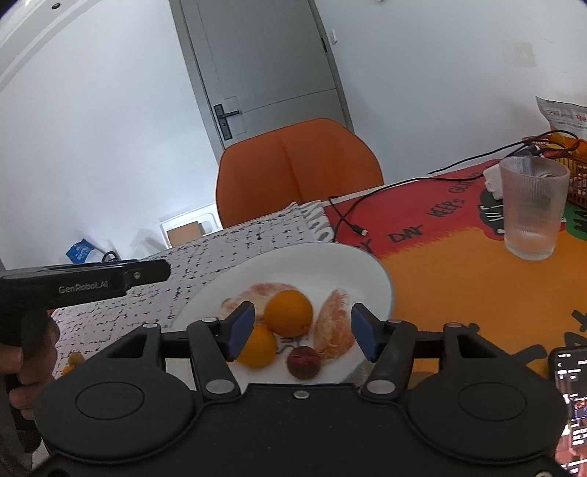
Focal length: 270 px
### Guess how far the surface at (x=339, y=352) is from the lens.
190 millimeters

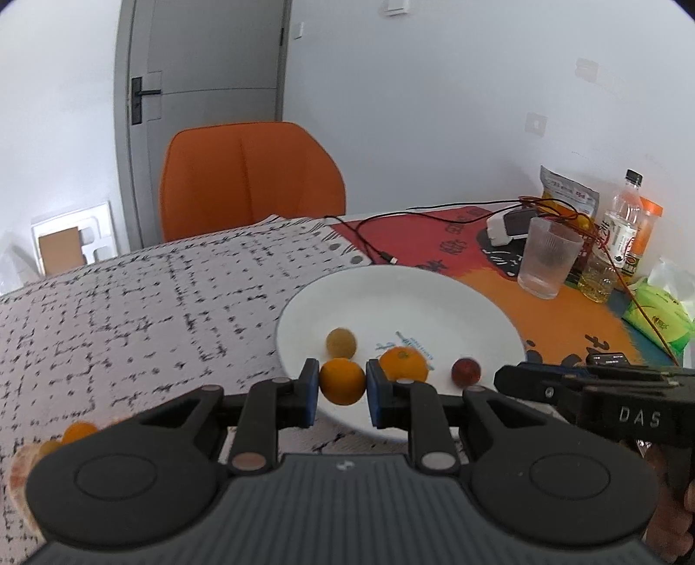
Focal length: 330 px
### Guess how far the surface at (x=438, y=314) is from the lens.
315 millimeters

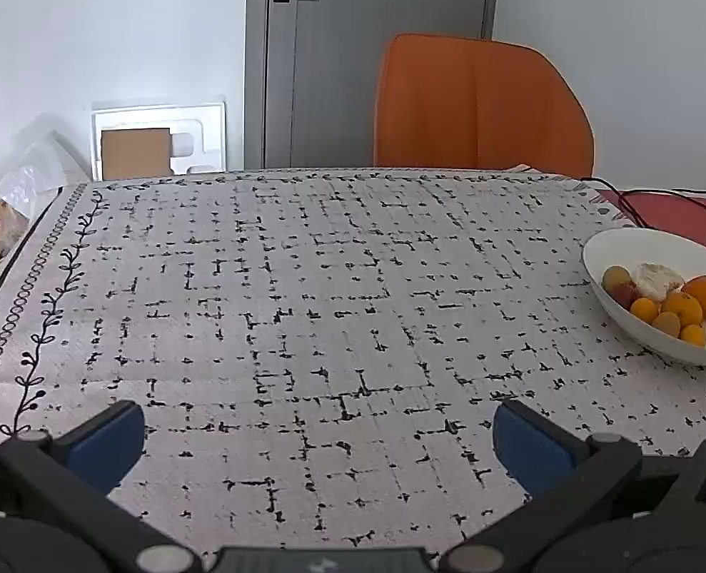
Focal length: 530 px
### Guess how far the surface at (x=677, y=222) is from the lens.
648 millimeters

